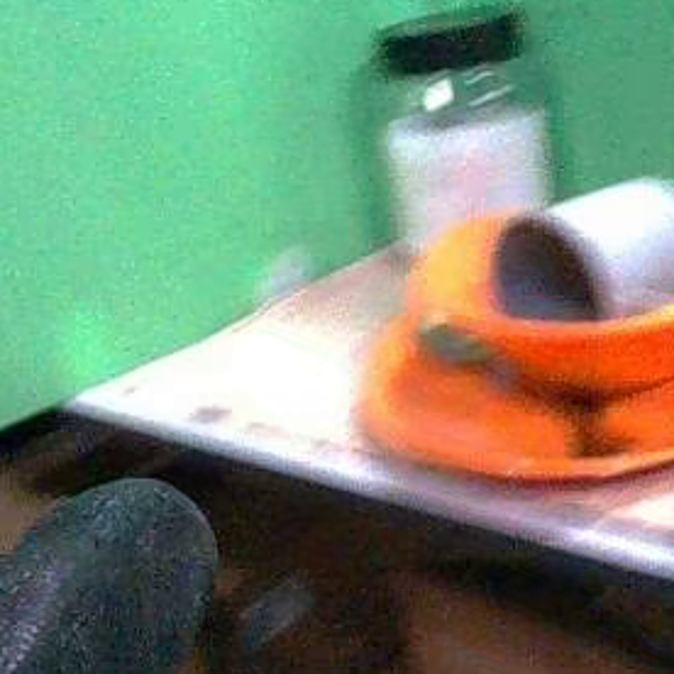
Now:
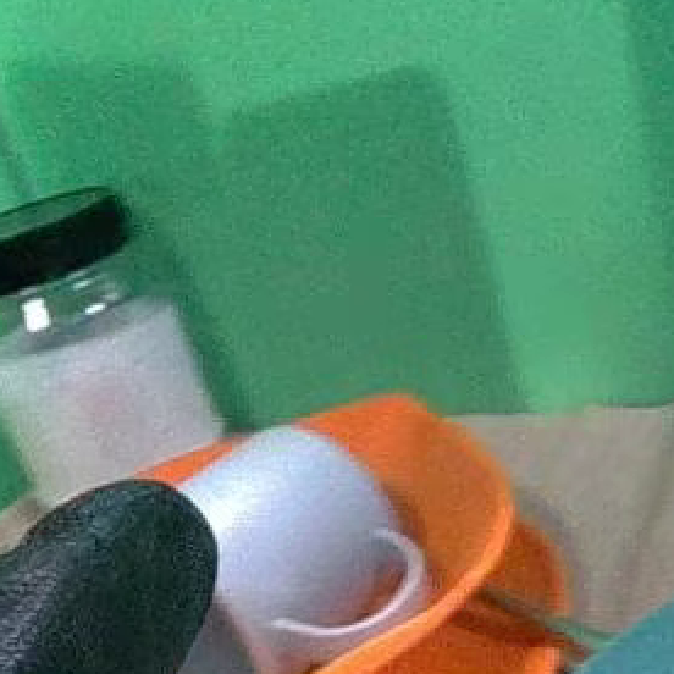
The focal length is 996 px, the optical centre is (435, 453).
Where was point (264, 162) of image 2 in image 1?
[645, 0]
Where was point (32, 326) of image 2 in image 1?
[433, 105]
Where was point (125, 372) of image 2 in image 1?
[499, 153]
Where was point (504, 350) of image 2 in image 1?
out of view
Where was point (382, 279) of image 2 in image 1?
out of view
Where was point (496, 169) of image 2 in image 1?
out of view
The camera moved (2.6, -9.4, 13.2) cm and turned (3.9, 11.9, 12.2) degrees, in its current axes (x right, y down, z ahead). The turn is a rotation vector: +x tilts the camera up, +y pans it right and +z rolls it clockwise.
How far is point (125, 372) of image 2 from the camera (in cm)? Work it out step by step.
Match in image 1: (499, 153)
Lens distortion: small
Without the rotation = (499, 153) rotated by (-3.9, -11.9, -12.2) degrees = (235, 237)
Disparity in y = 237 − 372 = -135 px
Pixels from centre = 237 − 453 = -216 px
Depth = (focal length × move down − pixels from centre × move ahead) ÷ disparity = (996 × (-9.4) − (-216) × 13.2) ÷ (-135) = (-9362.4 − (-2851.2)) ÷ (-135) = -6511.2 ÷ (-135) = 48.2 cm
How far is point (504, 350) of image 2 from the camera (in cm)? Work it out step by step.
Match in image 1: out of view, so can't triangulate
Depth ≈ 46.9 cm
